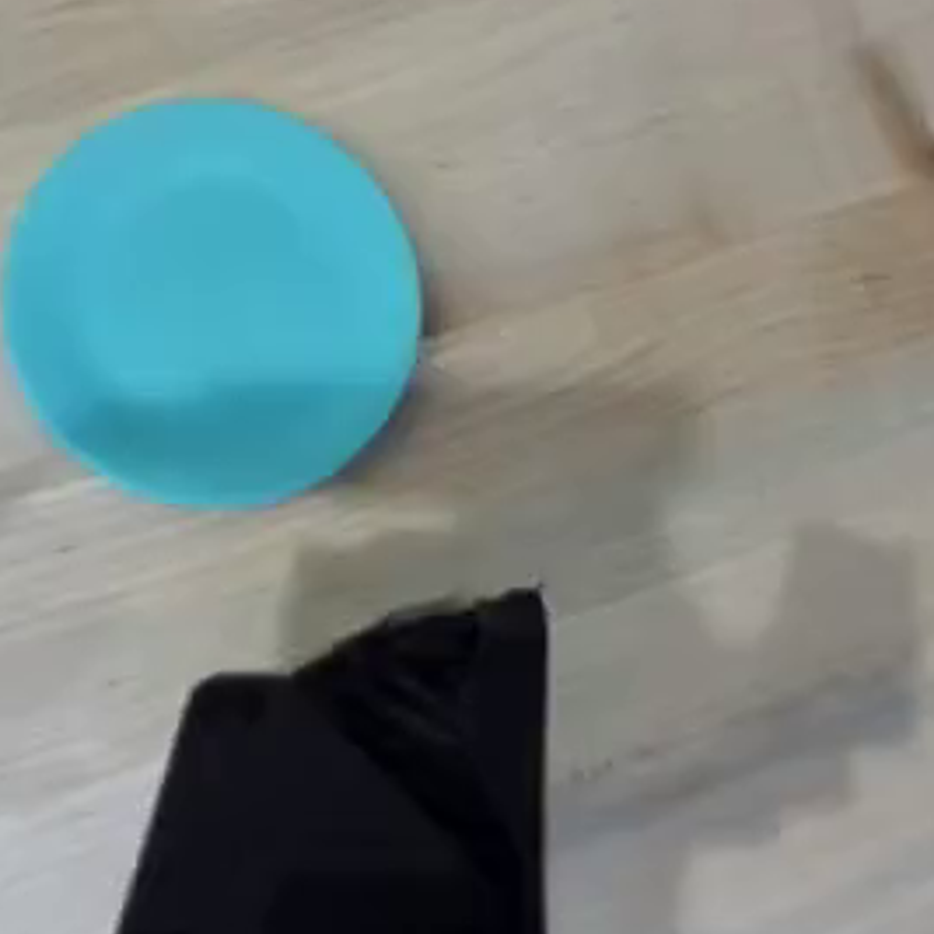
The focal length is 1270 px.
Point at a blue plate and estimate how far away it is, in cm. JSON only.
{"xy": [211, 260], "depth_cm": 36.3}
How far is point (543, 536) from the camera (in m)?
0.38
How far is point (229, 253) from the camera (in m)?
0.36
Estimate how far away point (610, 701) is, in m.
0.39
